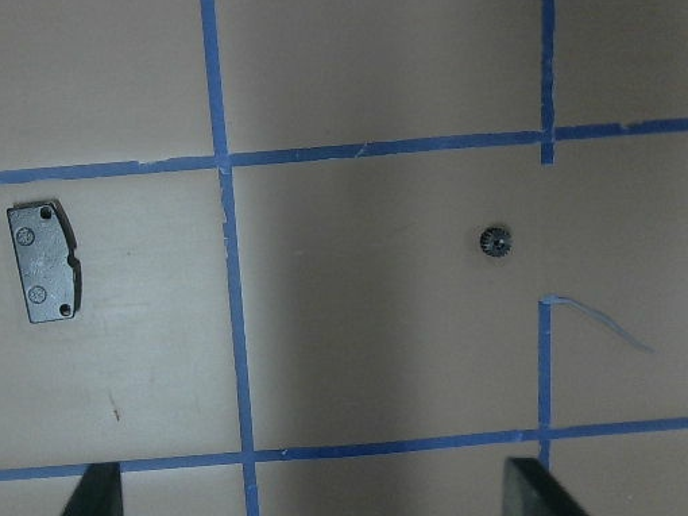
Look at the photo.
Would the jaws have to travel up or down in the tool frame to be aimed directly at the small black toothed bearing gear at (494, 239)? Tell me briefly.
Move the gripper up.
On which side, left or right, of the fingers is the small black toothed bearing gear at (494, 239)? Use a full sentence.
Measured against the claw, the small black toothed bearing gear at (494, 239) lies right.
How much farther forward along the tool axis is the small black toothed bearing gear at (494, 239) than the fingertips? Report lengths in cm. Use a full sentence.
For the fingertips to be even with the small black toothed bearing gear at (494, 239), the arm must advance 31.7 cm.
